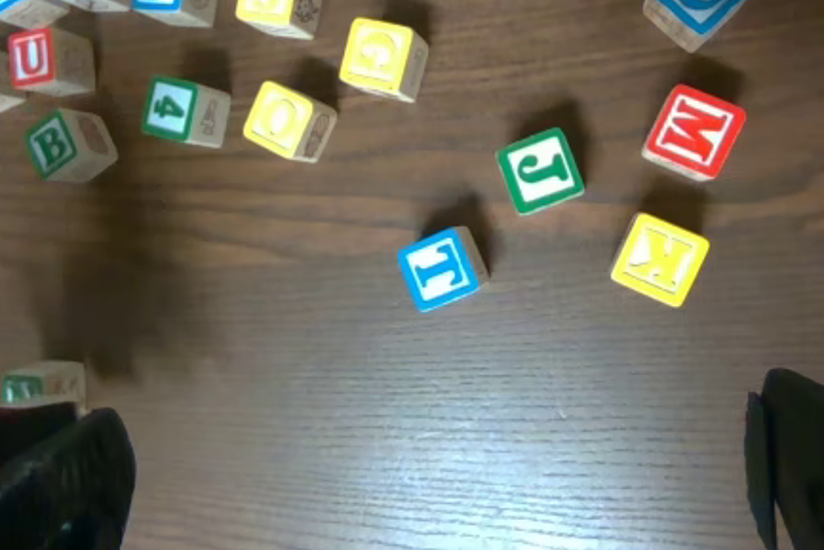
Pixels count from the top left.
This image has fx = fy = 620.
The yellow block at x=282, y=113 sideways from the fingers: how far?
left 0.069m

How much reach is still needed along the approach axis to get level with the yellow block at x=282, y=113?
0.218m

